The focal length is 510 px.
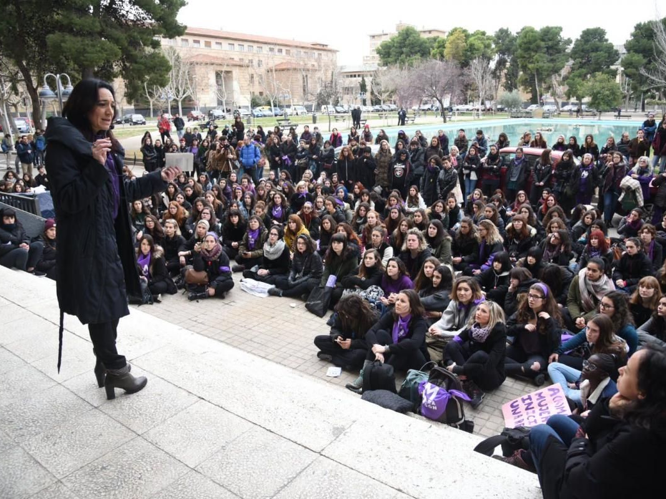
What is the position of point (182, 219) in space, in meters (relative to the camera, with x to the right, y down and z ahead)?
(-3.06, -0.60, 10.43)

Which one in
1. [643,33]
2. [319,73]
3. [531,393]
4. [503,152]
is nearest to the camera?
[531,393]

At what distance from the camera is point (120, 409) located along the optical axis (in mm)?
3171

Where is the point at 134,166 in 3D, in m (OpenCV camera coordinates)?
(-8.74, -3.67, 22.57)

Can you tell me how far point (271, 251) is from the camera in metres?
8.88

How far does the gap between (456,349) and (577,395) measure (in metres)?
1.22

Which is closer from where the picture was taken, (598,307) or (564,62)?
(598,307)

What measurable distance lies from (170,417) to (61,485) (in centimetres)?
68

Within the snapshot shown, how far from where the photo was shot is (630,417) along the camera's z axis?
2222mm

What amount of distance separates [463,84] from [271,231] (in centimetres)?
5316

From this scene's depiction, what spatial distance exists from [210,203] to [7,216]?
3564 mm

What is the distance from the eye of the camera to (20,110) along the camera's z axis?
210 feet

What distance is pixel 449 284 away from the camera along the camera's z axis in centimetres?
676

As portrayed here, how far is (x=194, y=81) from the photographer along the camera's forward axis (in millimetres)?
62478

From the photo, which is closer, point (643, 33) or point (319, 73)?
point (643, 33)

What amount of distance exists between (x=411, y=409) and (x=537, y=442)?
1.66m

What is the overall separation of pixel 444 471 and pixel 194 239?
293 inches

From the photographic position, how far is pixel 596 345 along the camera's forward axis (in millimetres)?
4774

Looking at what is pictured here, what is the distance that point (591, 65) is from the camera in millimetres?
49301

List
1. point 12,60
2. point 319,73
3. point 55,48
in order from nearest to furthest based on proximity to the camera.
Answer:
point 55,48 < point 12,60 < point 319,73

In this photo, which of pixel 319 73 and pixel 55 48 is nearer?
pixel 55 48

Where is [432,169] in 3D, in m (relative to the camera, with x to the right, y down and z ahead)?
(2.54, -2.03, 12.98)

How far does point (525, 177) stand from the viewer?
40.9 ft
